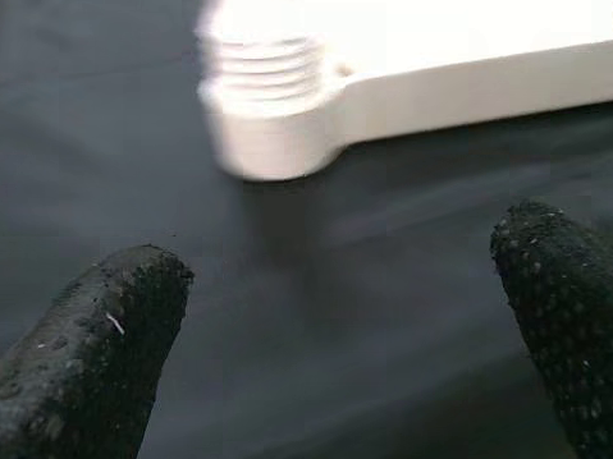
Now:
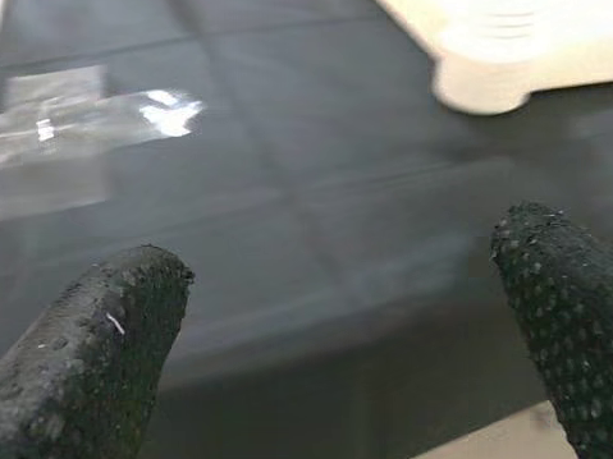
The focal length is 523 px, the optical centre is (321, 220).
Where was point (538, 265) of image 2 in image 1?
on the gripper
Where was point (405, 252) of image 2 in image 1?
hidden
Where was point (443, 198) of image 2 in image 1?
hidden
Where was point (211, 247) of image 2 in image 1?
out of view
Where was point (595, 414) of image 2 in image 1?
on the gripper
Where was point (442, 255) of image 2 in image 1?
hidden
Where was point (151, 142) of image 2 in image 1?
out of view
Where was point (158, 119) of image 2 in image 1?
out of view
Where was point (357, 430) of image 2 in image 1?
out of view
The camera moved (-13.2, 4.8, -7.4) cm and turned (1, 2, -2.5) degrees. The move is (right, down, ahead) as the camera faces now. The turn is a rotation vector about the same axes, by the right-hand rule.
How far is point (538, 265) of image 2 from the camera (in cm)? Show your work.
In image 1: it moves with the camera, so can't triangulate
Depth ≈ 8.6 cm
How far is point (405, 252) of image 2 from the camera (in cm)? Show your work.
In image 1: hidden, so can't triangulate
Depth ≈ 22.3 cm
